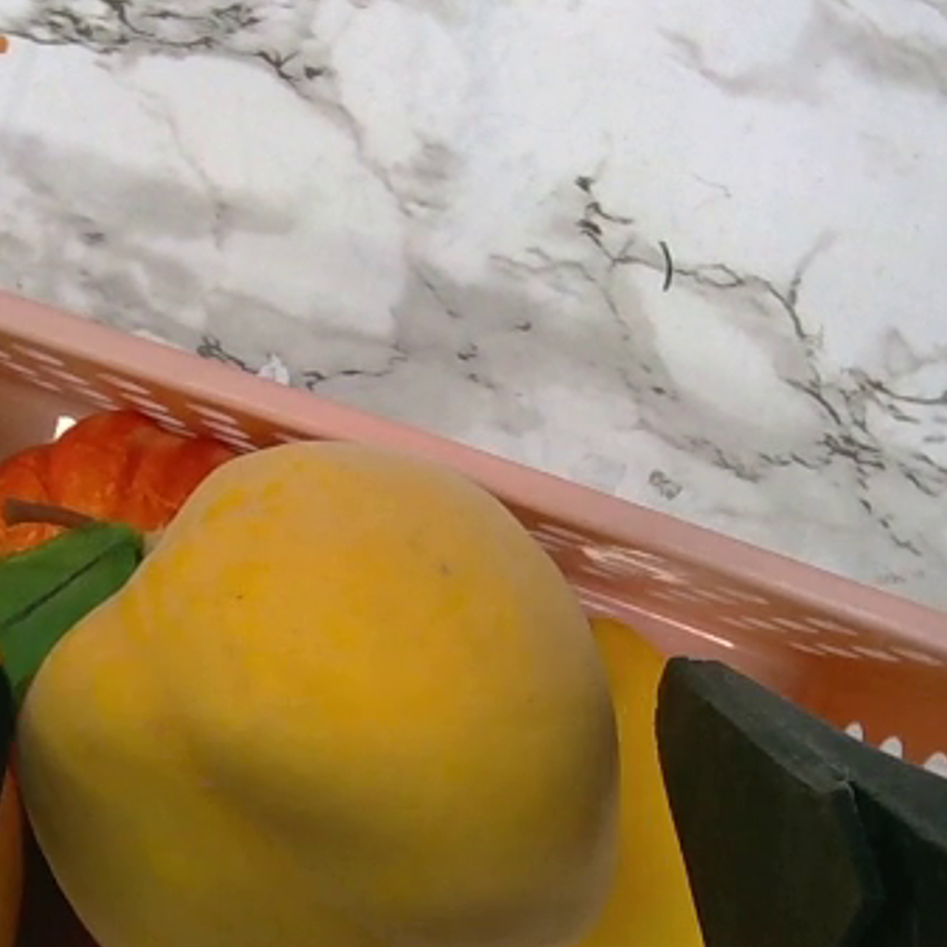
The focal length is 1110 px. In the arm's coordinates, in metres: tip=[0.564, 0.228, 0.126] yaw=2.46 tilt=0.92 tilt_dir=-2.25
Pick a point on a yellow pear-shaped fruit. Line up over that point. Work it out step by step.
Yellow pear-shaped fruit: pixel (324, 757)
Going straight down, the gripper lands at: (331, 680)
Offset right in the image ≈ 0.001 m
Offset up in the image ≈ -0.006 m
Image right, in the arm's axes = (cos(yaw), sin(yaw)) = (cos(2.46), sin(2.46)) = (-0.777, 0.630)
Image up, in the arm's axes = (-sin(yaw), cos(yaw)) = (-0.630, -0.777)
Move = offset right × image right + offset up × image up = 0.001 × (-0.777, 0.630) + (-0.006) × (-0.630, -0.777) = (0.003, 0.005) m
Target = tip + move = (0.564, 0.228) + (0.003, 0.005) = (0.567, 0.233) m
Length of the move = √(0.003² + 0.005²) = 0.006 m
Lined up to begin with (within 0.02 m)? 0.006 < 0.02, so yes
